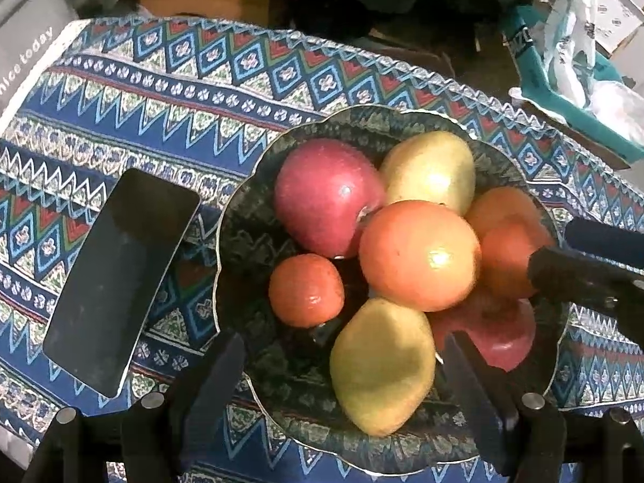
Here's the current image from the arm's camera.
* **distance from camera to the dark phone:** 193 mm
* **the dark bowl at column 288, row 363 → the small orange at column 306, row 287 length:** 59 mm
* **the small orange at column 306, row 287 width across:** 43 mm
